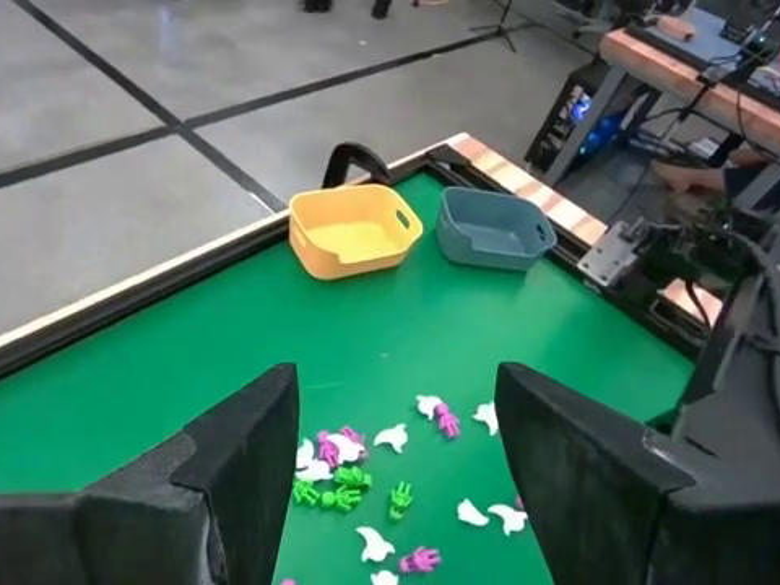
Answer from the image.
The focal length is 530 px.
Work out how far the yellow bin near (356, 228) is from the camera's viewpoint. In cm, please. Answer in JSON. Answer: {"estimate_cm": 71.0}
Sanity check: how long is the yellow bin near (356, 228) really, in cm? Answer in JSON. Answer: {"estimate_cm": 17.0}
